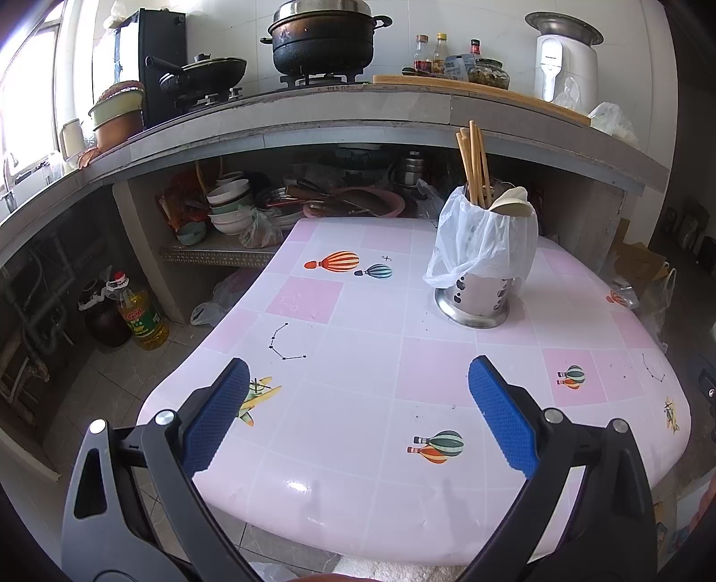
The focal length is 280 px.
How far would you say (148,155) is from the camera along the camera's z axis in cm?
49.3

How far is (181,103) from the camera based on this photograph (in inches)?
22.41

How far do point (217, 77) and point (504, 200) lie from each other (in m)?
0.834

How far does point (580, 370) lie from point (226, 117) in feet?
2.468

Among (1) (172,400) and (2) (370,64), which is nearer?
(1) (172,400)

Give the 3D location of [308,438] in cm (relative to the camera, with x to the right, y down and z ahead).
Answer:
(-4.9, 14.6, 23.0)

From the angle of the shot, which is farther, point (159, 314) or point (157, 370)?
point (159, 314)

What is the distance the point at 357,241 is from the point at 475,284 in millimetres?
264

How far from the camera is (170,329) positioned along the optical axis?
0.986 meters

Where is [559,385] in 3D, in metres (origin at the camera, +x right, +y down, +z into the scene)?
(0.253, 0.128, 0.264)

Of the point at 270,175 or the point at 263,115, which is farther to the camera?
the point at 270,175

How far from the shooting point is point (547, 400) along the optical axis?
9.88 inches

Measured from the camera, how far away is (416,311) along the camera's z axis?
385 mm

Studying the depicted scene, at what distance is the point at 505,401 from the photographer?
0.079 meters

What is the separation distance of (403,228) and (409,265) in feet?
0.423

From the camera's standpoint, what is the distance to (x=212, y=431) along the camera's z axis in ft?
0.244

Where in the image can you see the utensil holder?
[481,268]

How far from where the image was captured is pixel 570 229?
1.805 ft
